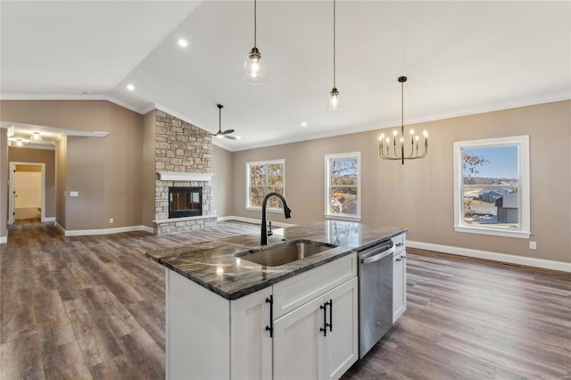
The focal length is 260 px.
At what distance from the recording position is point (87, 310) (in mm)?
2830

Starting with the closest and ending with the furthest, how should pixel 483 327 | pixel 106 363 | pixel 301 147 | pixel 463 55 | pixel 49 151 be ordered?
1. pixel 106 363
2. pixel 483 327
3. pixel 463 55
4. pixel 301 147
5. pixel 49 151

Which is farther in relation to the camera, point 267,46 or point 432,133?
point 432,133

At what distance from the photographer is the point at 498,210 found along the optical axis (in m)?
4.68

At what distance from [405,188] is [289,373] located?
5083mm

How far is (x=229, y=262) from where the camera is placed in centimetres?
154

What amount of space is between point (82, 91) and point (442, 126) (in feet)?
26.6

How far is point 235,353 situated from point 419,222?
208 inches

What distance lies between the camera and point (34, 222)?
899 cm

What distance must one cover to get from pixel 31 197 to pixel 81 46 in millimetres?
10375

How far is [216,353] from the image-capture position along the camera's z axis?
123 cm

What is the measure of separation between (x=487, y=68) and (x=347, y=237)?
3499 mm

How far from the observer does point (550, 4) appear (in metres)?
2.66

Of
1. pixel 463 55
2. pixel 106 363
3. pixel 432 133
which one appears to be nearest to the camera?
pixel 106 363

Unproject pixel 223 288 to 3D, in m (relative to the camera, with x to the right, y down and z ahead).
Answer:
(-0.27, 0.44, 1.14)

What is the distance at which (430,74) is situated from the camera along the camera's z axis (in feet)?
13.1

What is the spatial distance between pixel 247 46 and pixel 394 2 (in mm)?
2170

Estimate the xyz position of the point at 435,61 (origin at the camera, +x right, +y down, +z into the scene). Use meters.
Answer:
(2.15, -1.83, 3.70)

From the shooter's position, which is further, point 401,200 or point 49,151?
point 49,151

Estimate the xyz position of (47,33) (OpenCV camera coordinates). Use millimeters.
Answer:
(-3149, -2074, 3424)

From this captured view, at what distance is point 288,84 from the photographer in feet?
16.0

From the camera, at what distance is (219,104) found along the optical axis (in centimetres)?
624
